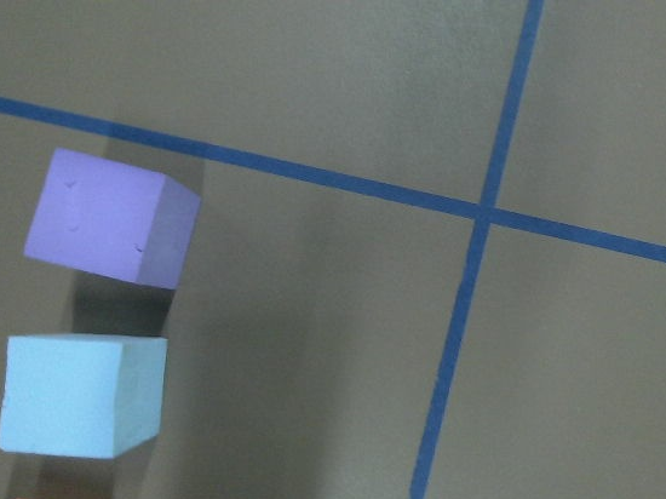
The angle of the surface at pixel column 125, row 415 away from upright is 2°.
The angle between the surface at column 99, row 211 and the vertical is 89°.
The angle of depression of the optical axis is 82°.
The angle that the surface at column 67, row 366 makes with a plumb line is 82°.
